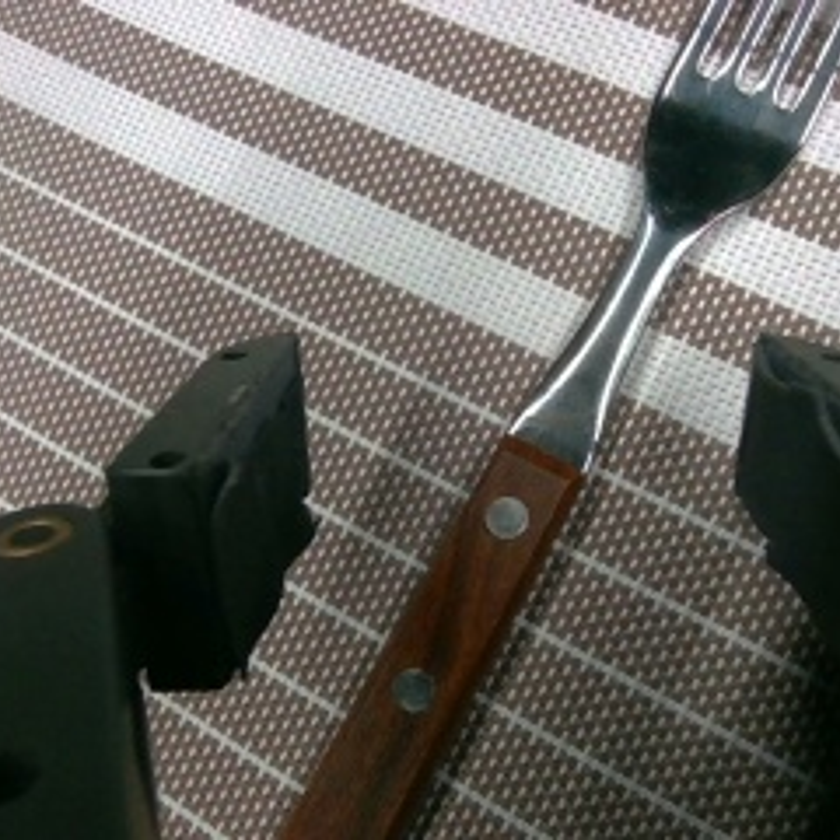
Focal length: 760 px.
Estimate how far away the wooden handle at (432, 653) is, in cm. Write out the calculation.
Actual span ≈ 1.4 cm
Opposite edges: (392, 631), (478, 679)
Apparent span = sqrt((478 - 392)^2 + (679 - 631)^2) = 98 px
Distance = focal length * actual span / apparent span = 760 * 1.4 / 98 = 10.9 cm
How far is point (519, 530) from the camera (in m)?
0.108
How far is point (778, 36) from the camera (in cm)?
12.1
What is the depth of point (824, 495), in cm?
8.2
